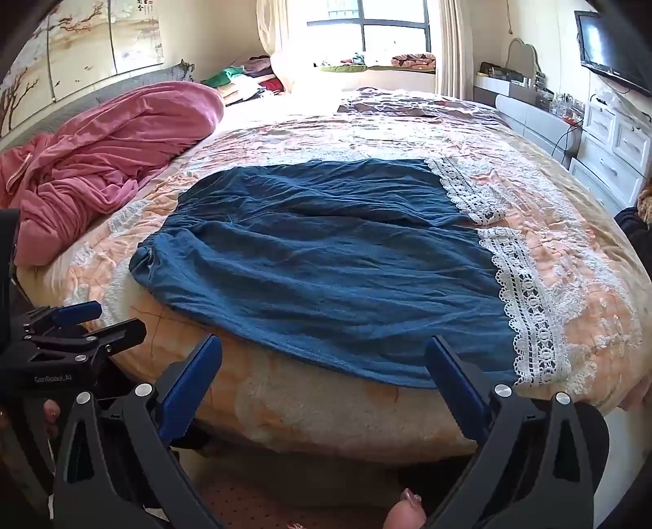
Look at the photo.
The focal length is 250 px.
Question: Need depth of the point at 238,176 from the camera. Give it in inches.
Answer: Around 15.1 in.

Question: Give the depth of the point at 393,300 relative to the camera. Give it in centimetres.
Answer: Around 19.8 cm.

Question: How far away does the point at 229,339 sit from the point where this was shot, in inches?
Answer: Around 7.6 in.

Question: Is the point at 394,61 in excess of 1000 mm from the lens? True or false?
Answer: True.

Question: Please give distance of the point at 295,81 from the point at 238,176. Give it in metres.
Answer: Around 2.352 m.

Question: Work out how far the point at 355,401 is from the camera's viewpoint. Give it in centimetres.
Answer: Around 15.9 cm.

